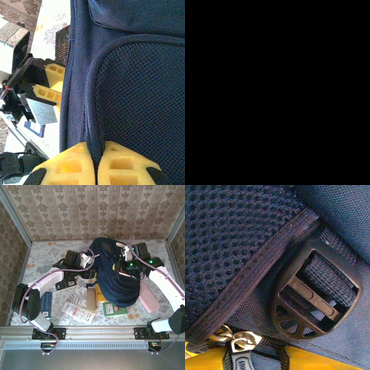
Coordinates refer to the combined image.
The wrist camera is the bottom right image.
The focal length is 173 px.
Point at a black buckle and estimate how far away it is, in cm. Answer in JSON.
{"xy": [315, 289], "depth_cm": 7.4}
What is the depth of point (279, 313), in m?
0.077
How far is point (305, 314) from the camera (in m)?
0.075
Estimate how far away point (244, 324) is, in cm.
8.1
